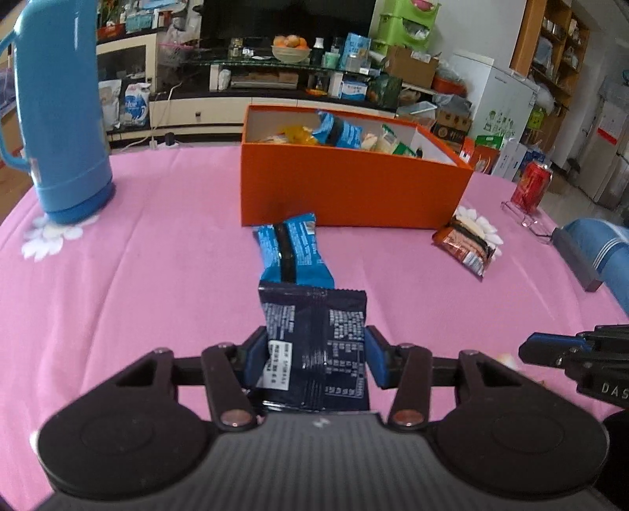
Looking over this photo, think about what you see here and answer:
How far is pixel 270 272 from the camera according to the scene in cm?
27.0

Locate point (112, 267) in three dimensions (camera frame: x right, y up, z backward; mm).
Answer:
(-226, -6, -255)

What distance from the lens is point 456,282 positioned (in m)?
0.324

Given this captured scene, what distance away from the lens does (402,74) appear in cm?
145.7

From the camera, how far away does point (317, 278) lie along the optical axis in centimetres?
28.3

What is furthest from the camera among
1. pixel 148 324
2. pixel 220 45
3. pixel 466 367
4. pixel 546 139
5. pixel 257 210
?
pixel 546 139

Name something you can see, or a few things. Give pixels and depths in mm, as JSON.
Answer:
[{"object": "dark navy packet", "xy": [314, 334], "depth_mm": 146}, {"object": "orange box", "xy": [354, 188], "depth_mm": 323}, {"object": "blue packet", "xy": [293, 251], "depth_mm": 282}, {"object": "brown packet", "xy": [467, 245], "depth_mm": 347}, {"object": "pink tablecloth", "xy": [157, 275], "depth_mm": 260}]

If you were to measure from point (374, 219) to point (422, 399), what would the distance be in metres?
0.309

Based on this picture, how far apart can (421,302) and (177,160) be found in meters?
0.439

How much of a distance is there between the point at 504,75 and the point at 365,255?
1956mm

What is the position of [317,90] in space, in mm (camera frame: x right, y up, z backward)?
(-32, 955, -1446)

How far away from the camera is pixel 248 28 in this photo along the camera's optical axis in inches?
48.89

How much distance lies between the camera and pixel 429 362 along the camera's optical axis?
8.9 cm

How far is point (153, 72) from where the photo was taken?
1.155m

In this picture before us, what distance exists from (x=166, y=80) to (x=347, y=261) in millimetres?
1675

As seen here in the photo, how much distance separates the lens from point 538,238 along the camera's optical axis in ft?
1.522

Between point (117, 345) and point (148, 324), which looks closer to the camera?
point (117, 345)

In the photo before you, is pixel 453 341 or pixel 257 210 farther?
pixel 257 210
